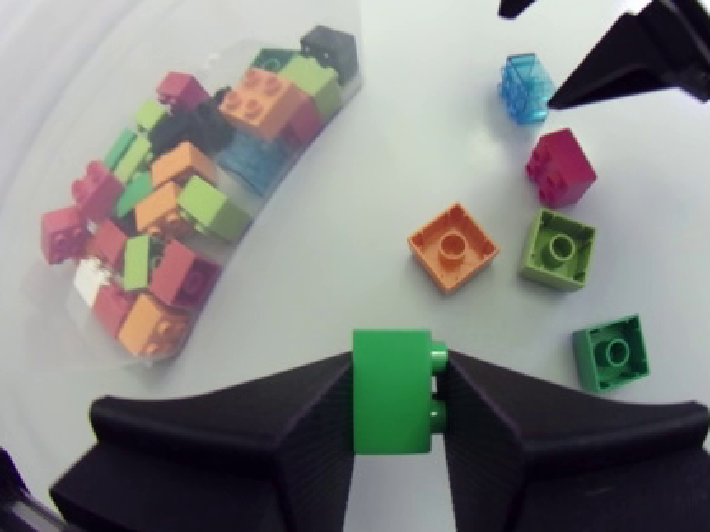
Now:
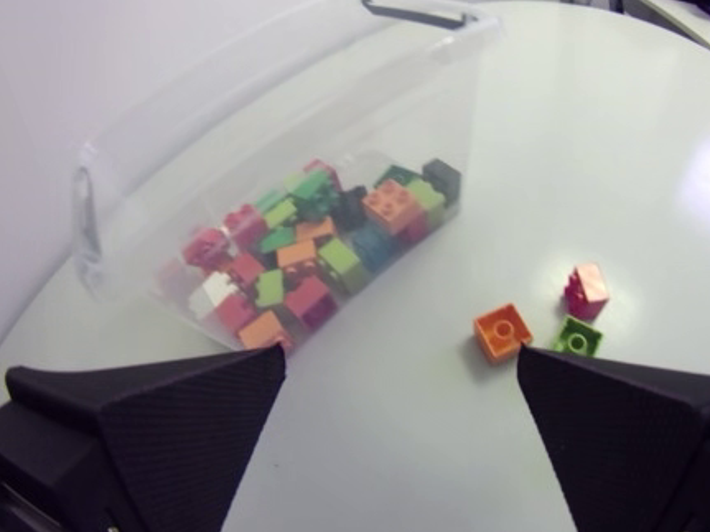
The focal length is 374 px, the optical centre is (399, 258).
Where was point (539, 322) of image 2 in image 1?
[503, 216]
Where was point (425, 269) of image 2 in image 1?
[331, 171]
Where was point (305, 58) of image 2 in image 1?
out of view
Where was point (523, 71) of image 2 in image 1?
out of view
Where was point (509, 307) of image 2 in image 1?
[455, 209]
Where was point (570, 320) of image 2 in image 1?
[546, 213]
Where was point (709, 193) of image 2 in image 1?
hidden
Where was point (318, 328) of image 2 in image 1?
[207, 295]
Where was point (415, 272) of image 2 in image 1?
[318, 179]
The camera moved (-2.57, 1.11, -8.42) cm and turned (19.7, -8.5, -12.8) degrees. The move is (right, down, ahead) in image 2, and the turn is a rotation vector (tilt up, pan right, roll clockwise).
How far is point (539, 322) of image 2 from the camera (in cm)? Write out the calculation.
Match in image 1: (503, 216)
Lens distortion: too large to triangulate
Depth ≈ 26.7 cm
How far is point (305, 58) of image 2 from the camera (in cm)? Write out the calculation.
Match in image 1: out of view, so can't triangulate
Depth ≈ 29.7 cm
